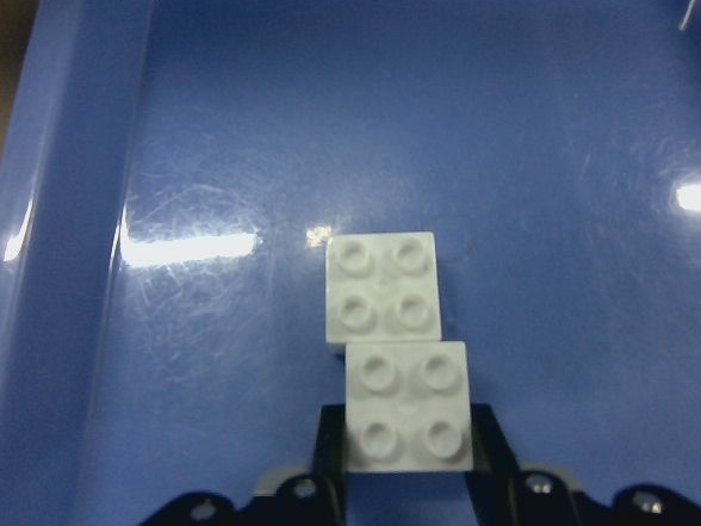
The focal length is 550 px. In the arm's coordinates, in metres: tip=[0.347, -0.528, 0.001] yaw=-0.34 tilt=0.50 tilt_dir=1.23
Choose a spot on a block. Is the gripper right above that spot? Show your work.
Block: pixel (408, 409)
Spot straight below the gripper: (406, 443)
Error right in the image ~ 0.000 m
Error up in the image ~ 0.007 m
Image right, in the arm's axes = (cos(yaw), sin(yaw)) = (cos(-0.34), sin(-0.34)) = (0.943, -0.333)
Image up, in the arm's axes = (-sin(yaw), cos(yaw)) = (0.333, 0.943)
Move = error right * image right + error up * image up = 0.000 * (0.943, -0.333) + 0.007 * (0.333, 0.943) = (0.002, 0.007) m
Target = tip + move = (0.347, -0.528) + (0.002, 0.007) = (0.349, -0.521) m
Length of the move = sqrt(0.002**2 + 0.007**2) = 0.007 m
Lined up (within 0.02 m)? 0.007 < 0.02, so yes
